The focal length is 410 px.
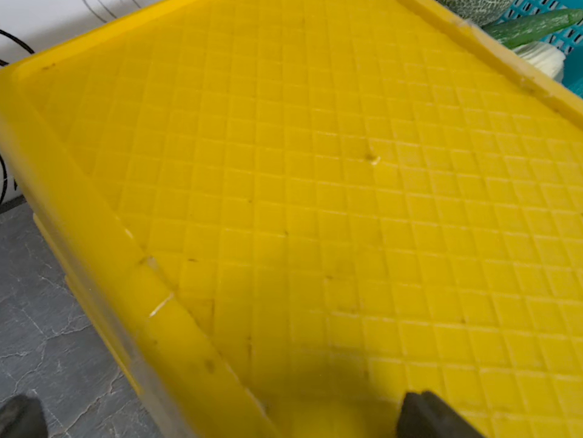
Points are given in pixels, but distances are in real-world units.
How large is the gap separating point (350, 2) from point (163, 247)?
0.138 metres

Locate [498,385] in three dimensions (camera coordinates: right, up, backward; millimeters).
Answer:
(51, -39, -119)

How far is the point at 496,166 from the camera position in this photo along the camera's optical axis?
0.157 meters

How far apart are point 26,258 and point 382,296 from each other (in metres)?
0.302

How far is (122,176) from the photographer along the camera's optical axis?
0.114 metres

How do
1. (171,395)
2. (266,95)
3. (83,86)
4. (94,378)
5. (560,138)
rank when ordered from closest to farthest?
(171,395) → (83,86) → (266,95) → (560,138) → (94,378)

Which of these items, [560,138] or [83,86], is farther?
[560,138]

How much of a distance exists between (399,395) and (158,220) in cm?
7.4

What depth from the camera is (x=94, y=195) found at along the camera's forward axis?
0.350 feet

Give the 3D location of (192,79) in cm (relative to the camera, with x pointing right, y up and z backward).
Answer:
(-3.6, 4.7, -13.9)

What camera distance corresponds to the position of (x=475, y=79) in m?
0.177

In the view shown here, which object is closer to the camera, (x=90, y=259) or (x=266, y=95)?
(x=90, y=259)

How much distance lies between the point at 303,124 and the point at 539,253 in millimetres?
82

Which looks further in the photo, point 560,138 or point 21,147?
point 560,138

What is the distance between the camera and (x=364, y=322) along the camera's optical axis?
0.116 metres

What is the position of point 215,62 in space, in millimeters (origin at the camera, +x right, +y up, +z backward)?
(-29, 55, -146)

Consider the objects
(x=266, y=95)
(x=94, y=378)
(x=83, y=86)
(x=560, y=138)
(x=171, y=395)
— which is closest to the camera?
(x=171, y=395)

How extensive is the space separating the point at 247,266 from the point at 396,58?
0.109 metres

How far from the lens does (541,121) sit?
173mm

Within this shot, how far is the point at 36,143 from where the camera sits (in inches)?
4.27

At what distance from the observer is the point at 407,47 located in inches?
6.97

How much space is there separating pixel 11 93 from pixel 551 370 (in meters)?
0.172

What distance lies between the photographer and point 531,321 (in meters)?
0.131
